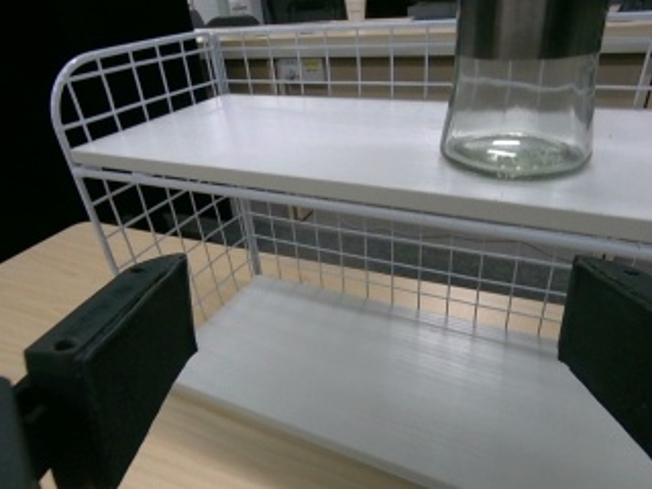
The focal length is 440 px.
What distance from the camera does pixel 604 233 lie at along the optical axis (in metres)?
0.154

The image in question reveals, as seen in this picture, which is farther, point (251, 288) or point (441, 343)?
point (251, 288)

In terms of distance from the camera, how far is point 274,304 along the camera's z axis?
0.431 meters

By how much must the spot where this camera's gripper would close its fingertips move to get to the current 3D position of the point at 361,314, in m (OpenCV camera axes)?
(0.022, 0.058, 0.293)

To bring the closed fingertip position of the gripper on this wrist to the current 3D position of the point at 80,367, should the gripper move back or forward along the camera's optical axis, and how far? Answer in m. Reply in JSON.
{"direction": "back", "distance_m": 0.051}

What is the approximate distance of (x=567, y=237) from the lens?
162 millimetres

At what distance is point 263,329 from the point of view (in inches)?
15.82

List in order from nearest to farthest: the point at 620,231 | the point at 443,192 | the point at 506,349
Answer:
the point at 620,231
the point at 443,192
the point at 506,349

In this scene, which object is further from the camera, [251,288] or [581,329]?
[251,288]

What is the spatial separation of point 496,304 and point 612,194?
0.873ft

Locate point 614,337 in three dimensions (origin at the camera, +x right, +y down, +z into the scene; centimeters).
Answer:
(5.5, 1.8, 8.2)

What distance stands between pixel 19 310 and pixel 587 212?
548mm

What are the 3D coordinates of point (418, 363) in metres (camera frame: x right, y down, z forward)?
(0.075, 0.096, 0.354)

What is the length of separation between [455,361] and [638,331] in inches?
11.49

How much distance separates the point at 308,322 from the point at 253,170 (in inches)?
8.55

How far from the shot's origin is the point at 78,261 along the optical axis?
22.34 inches

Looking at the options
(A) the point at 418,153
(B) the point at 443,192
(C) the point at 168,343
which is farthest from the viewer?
(A) the point at 418,153

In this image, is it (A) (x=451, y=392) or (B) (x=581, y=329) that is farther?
(A) (x=451, y=392)

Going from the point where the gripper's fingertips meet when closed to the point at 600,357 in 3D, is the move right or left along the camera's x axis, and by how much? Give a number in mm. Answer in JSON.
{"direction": "right", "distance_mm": 44}

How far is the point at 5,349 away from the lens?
1.424ft

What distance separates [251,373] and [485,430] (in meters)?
0.179

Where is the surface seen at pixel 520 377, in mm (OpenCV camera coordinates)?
(149, 102, 334)

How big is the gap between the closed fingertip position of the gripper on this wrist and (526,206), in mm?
83

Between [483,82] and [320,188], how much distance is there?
3.14 inches

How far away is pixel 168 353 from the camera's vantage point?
87mm

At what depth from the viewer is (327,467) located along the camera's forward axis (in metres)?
0.296

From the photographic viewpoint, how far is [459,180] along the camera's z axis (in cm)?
18.5
